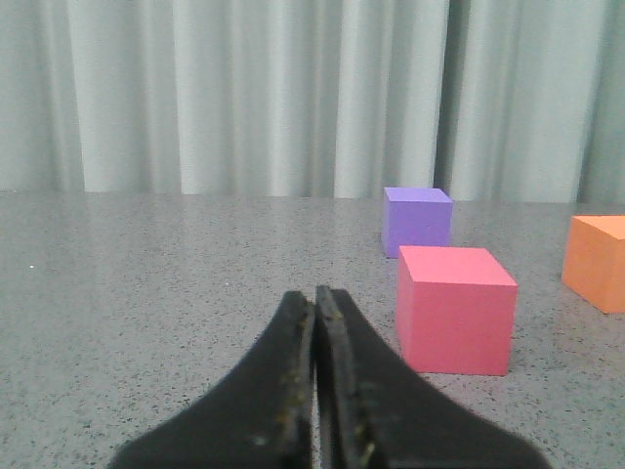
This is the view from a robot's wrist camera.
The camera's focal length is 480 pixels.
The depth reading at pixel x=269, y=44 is 67.5 cm.
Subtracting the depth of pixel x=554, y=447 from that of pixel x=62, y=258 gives 23.0 cm.
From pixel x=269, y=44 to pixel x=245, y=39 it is 4.1 cm.
